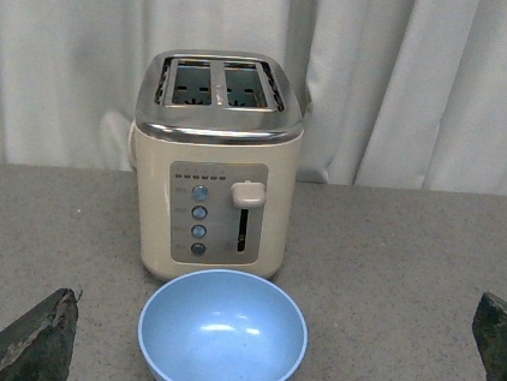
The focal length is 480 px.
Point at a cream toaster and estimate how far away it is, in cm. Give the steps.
Location: (220, 162)
Opposite edges: (132, 165), (296, 165)
Apparent span = 296 - 132 = 164 px
Actual span: about 15.0 cm
Distance from the camera = focal length * actual span / apparent span = 480 * 15.0 / 164 = 43.9 cm
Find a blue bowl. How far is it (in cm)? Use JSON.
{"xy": [222, 340], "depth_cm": 44.0}
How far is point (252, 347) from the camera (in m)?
0.435
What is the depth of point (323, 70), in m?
0.601
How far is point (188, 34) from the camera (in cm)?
61.2
